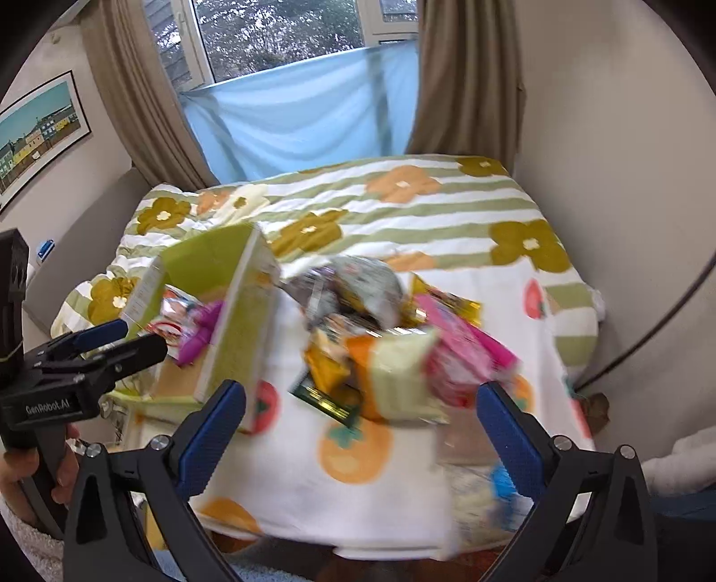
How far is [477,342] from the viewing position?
258mm

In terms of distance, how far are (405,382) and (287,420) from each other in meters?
0.171

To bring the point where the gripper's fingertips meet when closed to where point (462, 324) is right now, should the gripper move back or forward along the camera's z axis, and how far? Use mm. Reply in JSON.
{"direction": "forward", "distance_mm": 138}

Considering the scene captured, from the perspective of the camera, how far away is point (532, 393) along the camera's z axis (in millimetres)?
285

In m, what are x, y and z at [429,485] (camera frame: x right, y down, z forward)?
(0.077, 0.196, 0.247)

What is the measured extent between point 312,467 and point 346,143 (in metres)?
1.514

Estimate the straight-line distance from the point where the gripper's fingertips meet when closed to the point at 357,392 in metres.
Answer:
0.208

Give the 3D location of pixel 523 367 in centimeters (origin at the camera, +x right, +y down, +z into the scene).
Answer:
(21.6, 8.1, 30.8)

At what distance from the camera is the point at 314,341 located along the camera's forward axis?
0.324m

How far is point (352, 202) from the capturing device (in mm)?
936

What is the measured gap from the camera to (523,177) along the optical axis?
1.058 meters

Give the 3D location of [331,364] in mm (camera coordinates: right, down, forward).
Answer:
(-30, 64, 295)

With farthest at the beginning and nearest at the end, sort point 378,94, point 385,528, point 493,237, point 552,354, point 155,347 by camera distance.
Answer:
point 378,94 > point 493,237 > point 552,354 > point 385,528 > point 155,347

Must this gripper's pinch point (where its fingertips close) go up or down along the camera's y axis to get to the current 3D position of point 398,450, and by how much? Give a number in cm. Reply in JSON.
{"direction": "down", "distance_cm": 12.8}

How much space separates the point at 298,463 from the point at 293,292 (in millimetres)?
232

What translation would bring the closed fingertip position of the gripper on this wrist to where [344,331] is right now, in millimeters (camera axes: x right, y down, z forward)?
(-17, -8, 180)

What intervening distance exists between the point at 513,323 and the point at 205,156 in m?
1.697

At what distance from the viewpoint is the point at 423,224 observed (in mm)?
794

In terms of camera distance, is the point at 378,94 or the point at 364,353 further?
the point at 378,94

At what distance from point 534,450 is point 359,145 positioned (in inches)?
62.61

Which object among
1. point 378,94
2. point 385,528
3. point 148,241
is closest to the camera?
point 385,528

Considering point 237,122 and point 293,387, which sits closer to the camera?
point 293,387

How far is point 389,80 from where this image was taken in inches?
41.38

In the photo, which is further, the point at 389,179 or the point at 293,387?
the point at 389,179

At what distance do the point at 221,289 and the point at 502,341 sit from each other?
0.493 metres

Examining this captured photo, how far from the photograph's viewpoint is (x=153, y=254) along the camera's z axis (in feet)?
2.893

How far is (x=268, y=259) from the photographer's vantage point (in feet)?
1.384
